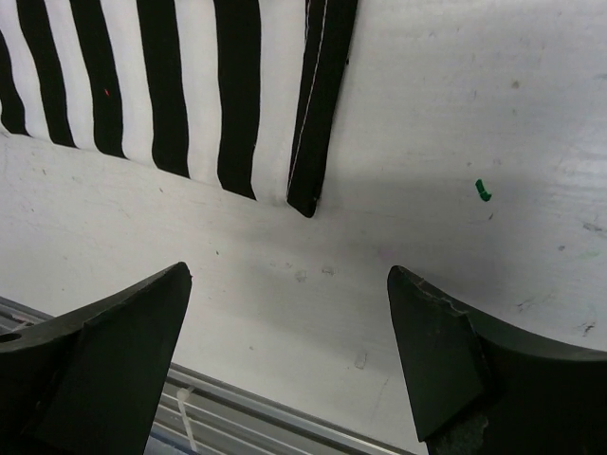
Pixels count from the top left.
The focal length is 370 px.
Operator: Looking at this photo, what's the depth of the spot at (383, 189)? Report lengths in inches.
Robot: 5.6 in
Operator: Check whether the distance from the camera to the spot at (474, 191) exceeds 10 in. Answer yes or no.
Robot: no
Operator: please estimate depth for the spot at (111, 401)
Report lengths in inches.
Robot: 3.6 in
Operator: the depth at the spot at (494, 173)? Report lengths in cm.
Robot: 12.4 cm
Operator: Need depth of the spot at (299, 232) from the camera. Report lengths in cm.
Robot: 16.8 cm
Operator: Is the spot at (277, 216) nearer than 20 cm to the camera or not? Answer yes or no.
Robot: yes
